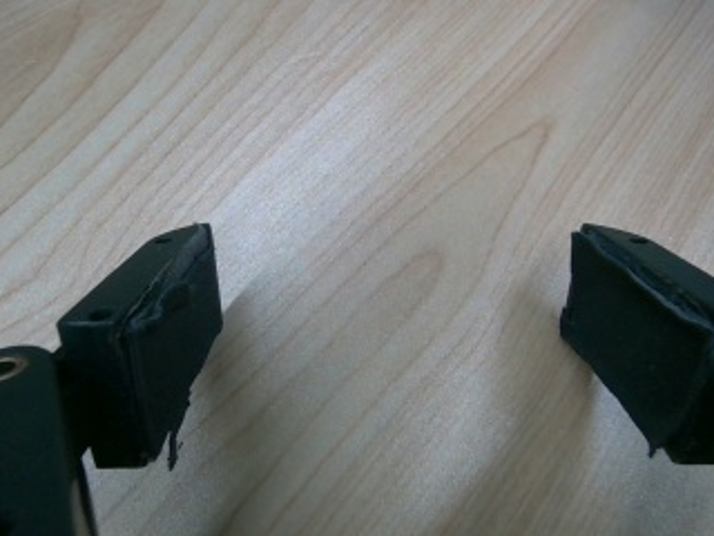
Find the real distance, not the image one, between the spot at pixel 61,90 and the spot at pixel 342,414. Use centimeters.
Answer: Roughly 11.3 cm.
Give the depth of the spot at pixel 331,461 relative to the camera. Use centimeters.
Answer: Roughly 9.0 cm.
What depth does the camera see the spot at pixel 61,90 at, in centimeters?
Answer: Roughly 12.9 cm.
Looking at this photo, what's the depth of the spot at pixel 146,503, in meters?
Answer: Roughly 0.087 m.
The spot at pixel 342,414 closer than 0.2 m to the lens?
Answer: Yes.
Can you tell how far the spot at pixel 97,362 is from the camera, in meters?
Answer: Roughly 0.062 m.
